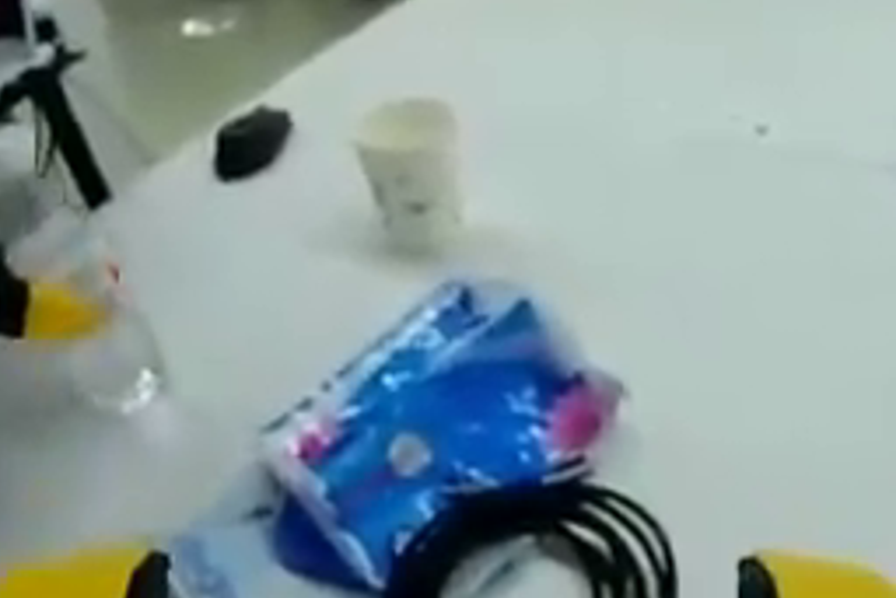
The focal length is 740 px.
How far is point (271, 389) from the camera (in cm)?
40.3
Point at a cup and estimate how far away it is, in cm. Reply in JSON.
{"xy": [411, 159], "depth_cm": 43.8}
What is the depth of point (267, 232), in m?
0.54
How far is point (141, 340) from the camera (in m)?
0.39
